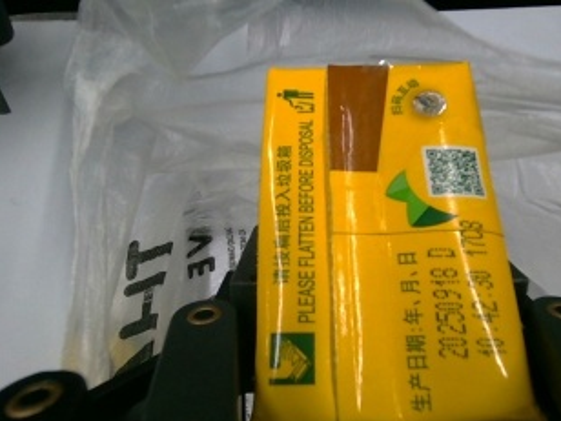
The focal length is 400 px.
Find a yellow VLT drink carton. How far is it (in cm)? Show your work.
Position in the image: (392, 347)
Endpoints: (259, 251), (503, 246)
Span in the image = sqrt((503 - 259)^2 + (251 - 246)^2) = 244 px
Real span: about 4.5 cm
Distance = focal length * real span / span in the image = 400 * 4.5 / 244 = 7.4 cm
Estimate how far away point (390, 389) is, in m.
0.07
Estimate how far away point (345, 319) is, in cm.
7.0
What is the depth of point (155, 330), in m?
0.16
